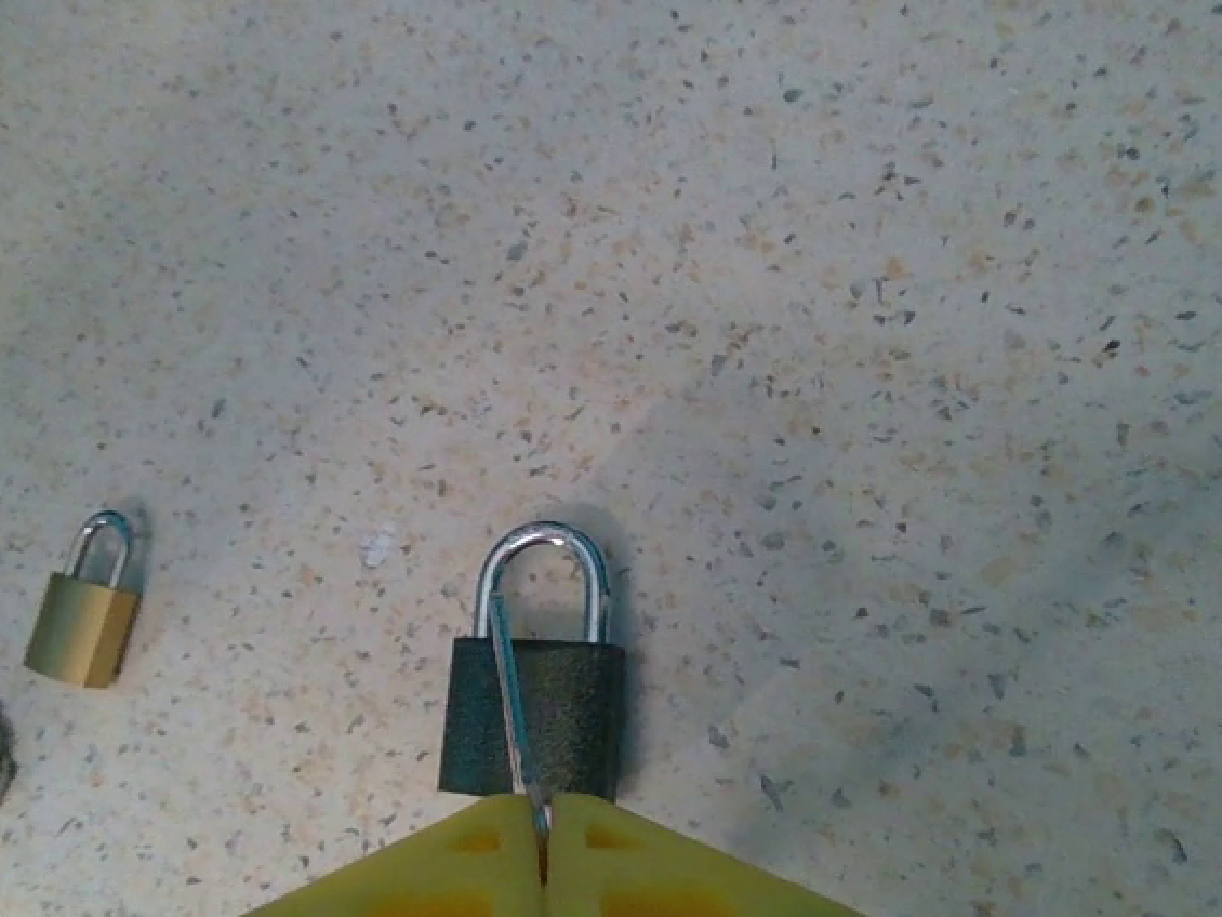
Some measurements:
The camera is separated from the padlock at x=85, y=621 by 20.0 centimeters.
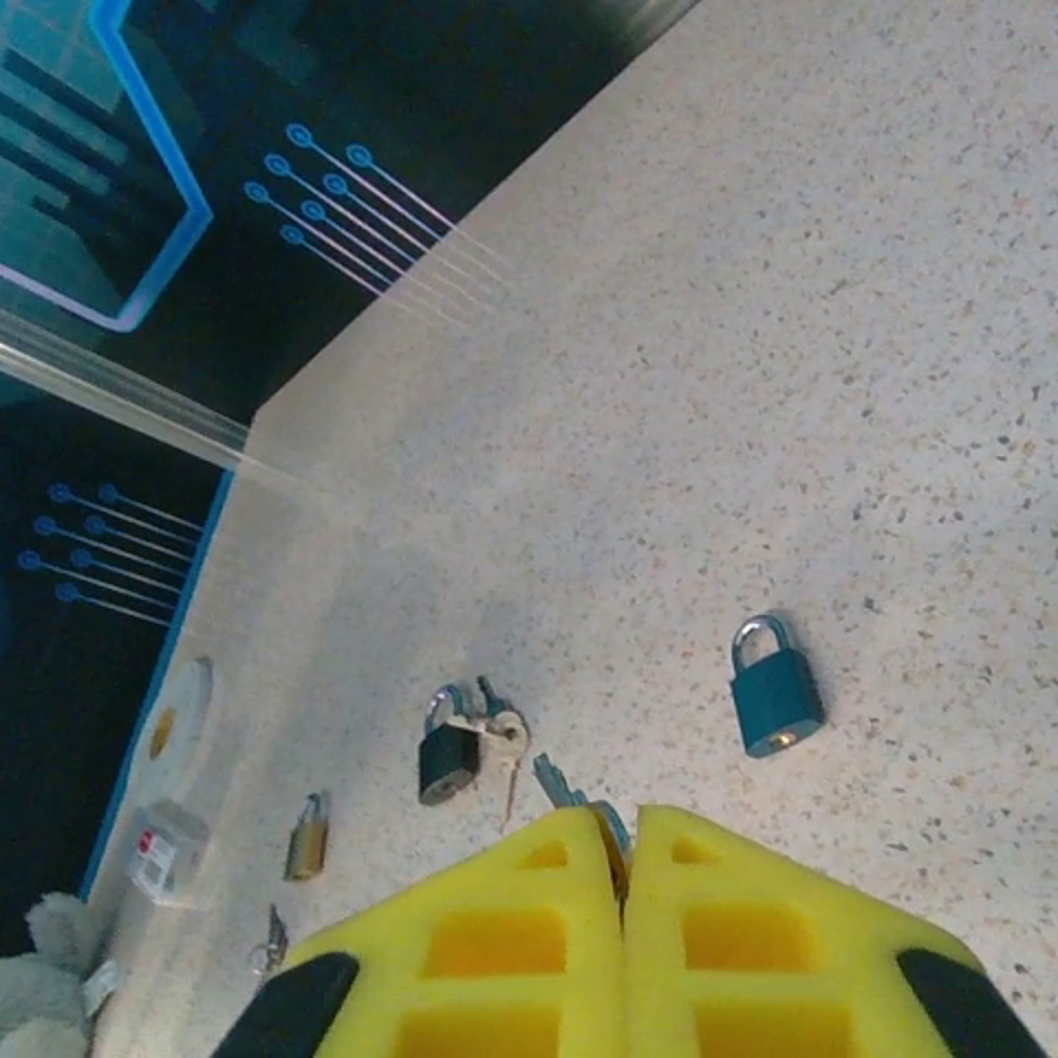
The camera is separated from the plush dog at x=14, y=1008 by 53.9 centimeters.
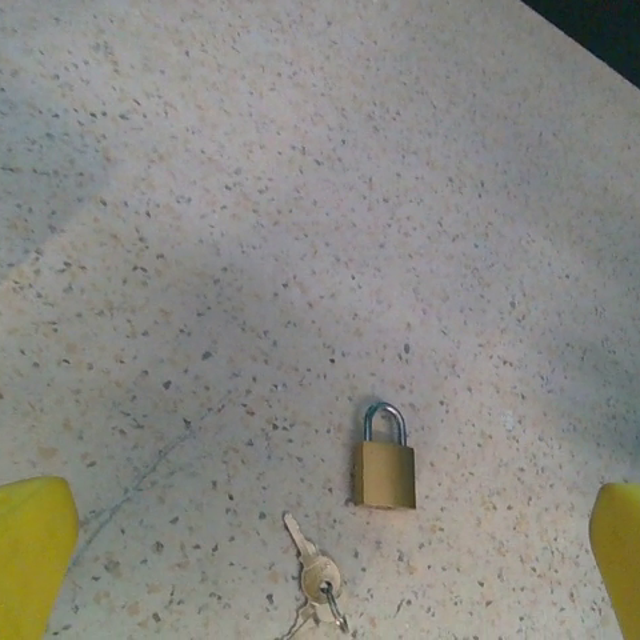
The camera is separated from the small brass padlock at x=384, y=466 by 20.1 centimeters.
